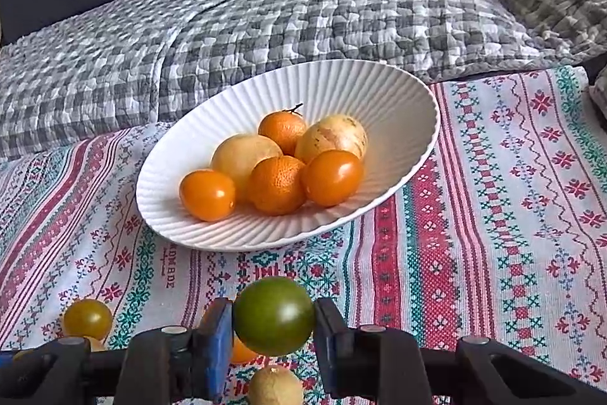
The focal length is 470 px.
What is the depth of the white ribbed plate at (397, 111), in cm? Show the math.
Real size ≈ 20.9 cm
Opposite edges: (140, 212), (433, 97)
Apparent size = √((433 - 140)² + (212 - 97)²) = 315 px
Depth = focal length × real size / apparent size = 470 × 20.9 / 315 = 31.2 cm
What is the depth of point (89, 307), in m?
0.273
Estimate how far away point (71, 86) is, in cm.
51.2
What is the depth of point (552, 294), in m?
0.200
